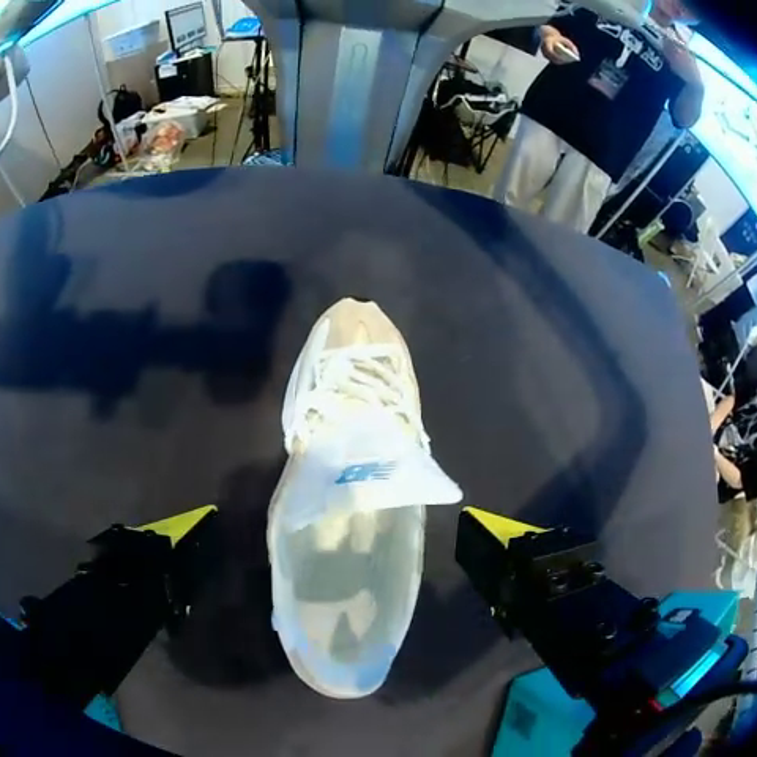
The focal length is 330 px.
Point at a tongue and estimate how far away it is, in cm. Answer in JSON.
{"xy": [368, 466], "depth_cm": 12.7}
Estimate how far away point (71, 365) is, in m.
0.270
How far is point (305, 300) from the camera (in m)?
0.323
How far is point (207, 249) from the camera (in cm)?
33.3
